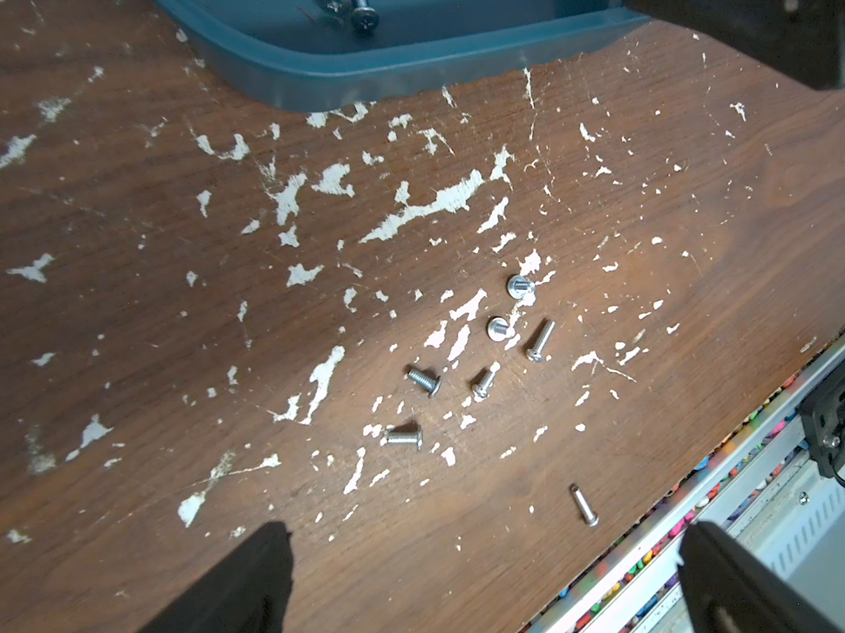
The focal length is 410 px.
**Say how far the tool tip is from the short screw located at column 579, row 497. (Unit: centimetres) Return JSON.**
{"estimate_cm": 16.2}

